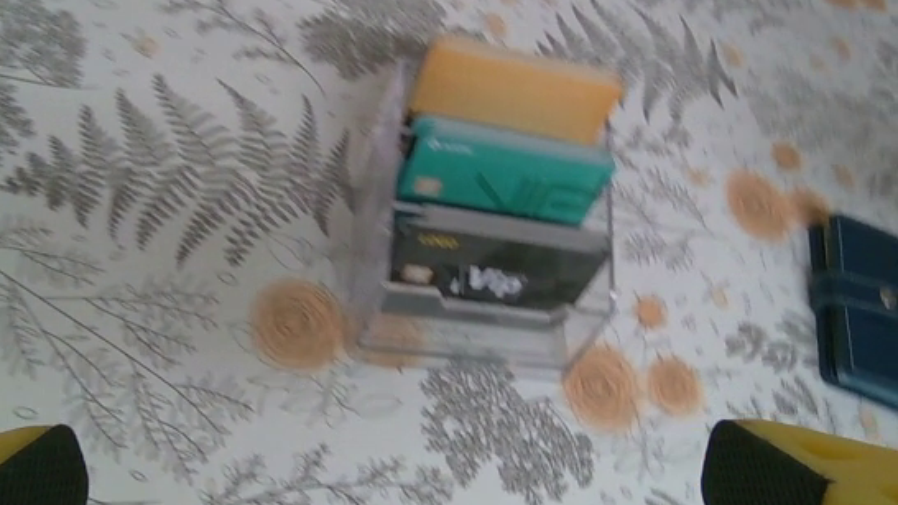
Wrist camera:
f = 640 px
Query: How wide must the gripper open to fit around the yellow card at (517, 91)? Give it in inches. Just the number.
Result: 1.2
Query: Can you estimate how far the teal card at (507, 170) is from the dark card at (497, 272)? Give it in inches. Just the number.
Result: 1.7
